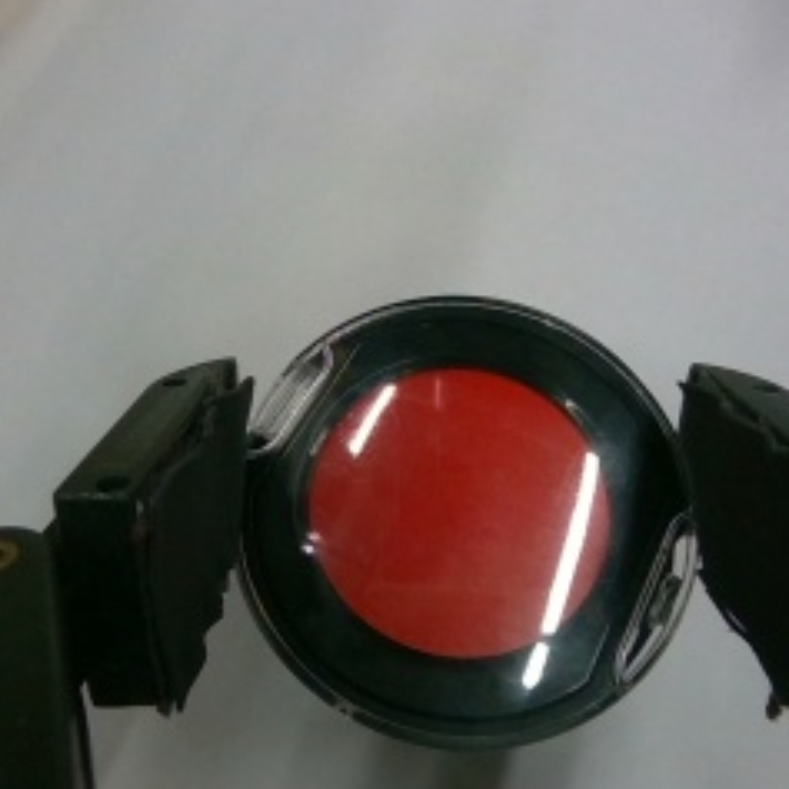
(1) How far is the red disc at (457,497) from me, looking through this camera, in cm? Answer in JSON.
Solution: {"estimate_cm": 8.7}
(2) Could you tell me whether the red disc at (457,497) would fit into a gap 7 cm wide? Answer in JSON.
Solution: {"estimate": true}
